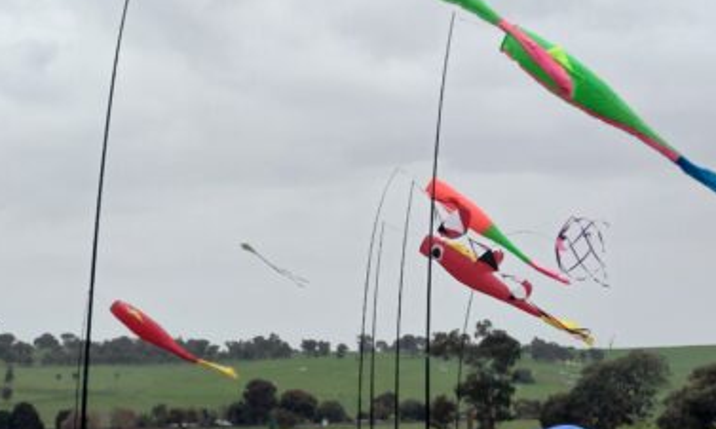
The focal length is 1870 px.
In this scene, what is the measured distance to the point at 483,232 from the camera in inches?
736

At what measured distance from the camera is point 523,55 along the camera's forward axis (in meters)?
13.1

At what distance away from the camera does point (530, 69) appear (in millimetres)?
13037

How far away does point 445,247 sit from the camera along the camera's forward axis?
69.0 ft

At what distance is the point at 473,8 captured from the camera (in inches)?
481

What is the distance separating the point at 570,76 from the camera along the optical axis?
12403mm

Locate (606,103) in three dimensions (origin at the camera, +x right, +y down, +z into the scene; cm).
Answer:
(162, -72, 1225)

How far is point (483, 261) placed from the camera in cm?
2129

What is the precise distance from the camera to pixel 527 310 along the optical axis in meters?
20.3

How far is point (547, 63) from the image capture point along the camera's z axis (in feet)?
41.5
